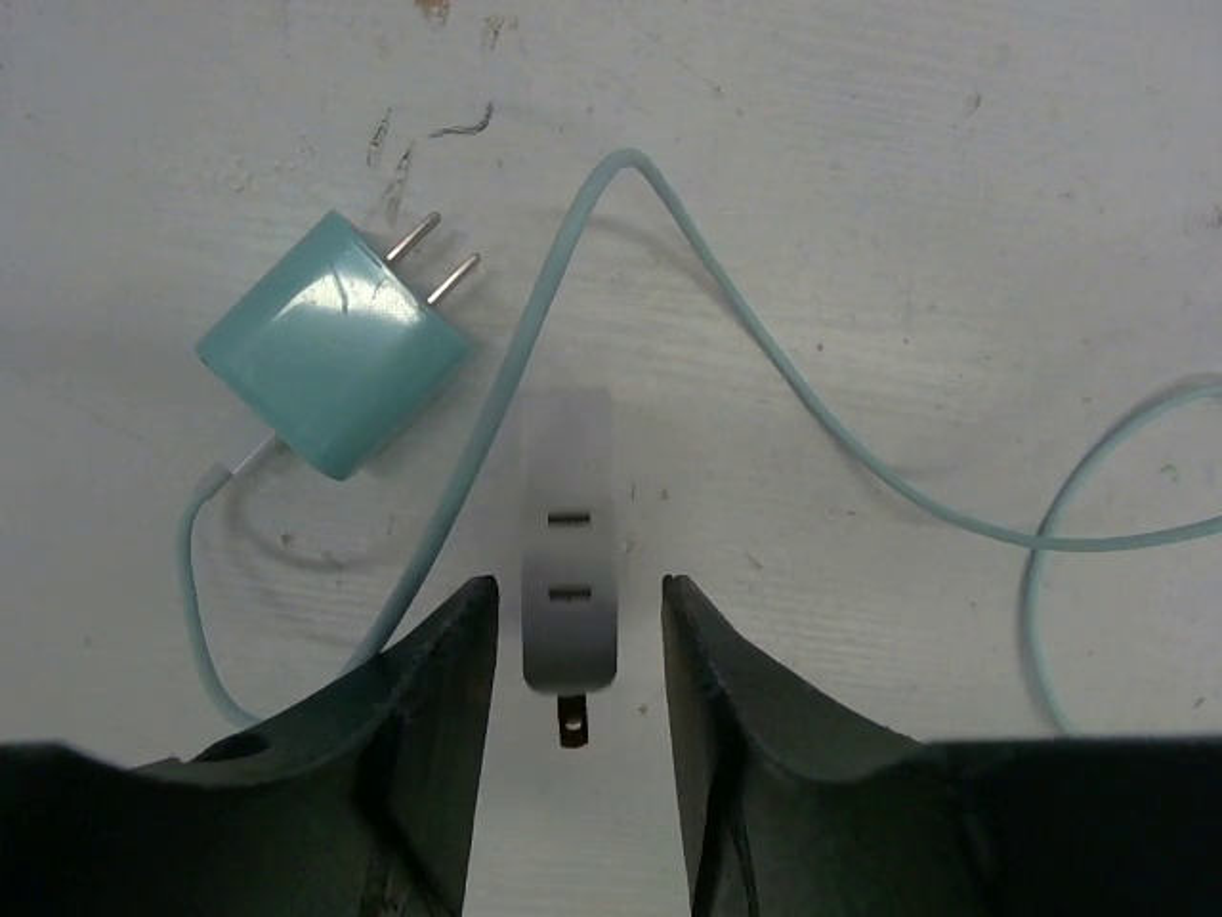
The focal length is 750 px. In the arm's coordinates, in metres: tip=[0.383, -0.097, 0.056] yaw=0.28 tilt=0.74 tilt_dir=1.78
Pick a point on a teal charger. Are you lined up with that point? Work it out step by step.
Teal charger: at (333, 352)
Going straight down, the gripper lands at: (577, 542)
Error right in the picture ≈ -0.051 m
Error up in the picture ≈ 0.047 m
Picture right, in the arm's axes = (cos(yaw), sin(yaw)) = (cos(0.28), sin(0.28)) = (0.961, 0.276)
Picture up, in the arm's axes = (-sin(yaw), cos(yaw)) = (-0.276, 0.961)
Move = error right × picture right + error up × picture up = -0.051 × (0.961, 0.276) + 0.047 × (-0.276, 0.961) = (-0.062, 0.031) m
Target = tip + move = (0.383, -0.097) + (-0.062, 0.031) = (0.321, -0.066) m
Length of the move = √((-0.062)² + 0.031²) = 0.069 m
Lined up (within 0.02 m)? 0.069 ≥ 0.02, so no
